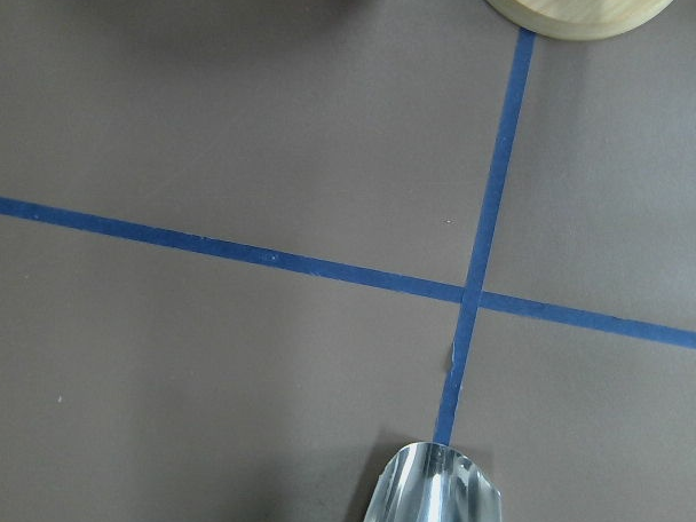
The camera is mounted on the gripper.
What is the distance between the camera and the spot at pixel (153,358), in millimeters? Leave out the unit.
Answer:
313
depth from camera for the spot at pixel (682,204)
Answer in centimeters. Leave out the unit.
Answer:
31.5
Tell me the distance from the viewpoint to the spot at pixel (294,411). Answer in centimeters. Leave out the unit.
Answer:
31.6
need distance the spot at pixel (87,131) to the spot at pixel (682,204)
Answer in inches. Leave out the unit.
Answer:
13.9
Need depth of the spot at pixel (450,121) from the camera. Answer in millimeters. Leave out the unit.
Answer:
311
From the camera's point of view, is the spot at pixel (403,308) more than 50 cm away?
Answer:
No.
